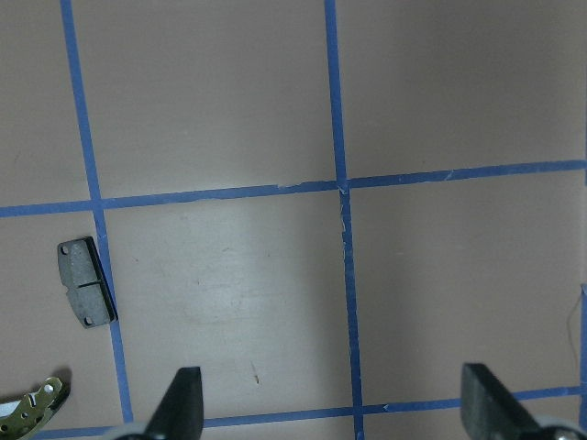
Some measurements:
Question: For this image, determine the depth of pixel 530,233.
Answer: Roughly 43.3 cm.

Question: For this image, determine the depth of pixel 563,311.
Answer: Roughly 45.3 cm.

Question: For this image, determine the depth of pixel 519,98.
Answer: Roughly 40.3 cm.

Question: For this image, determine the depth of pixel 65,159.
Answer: Roughly 41.1 cm.

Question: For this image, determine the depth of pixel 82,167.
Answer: Roughly 41.3 cm.

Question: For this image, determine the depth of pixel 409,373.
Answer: Roughly 46.3 cm.

